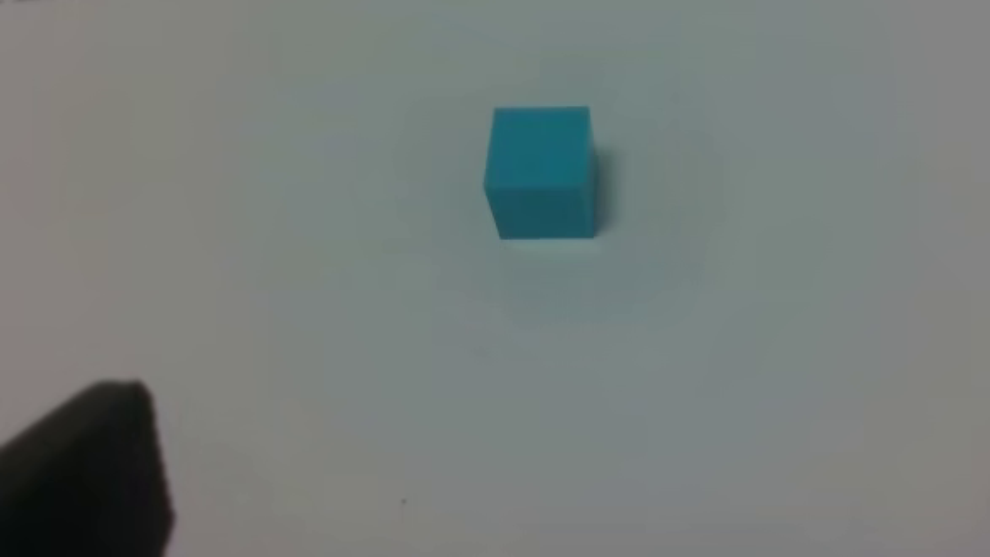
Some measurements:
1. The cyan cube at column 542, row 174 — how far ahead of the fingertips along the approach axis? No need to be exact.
27 centimetres
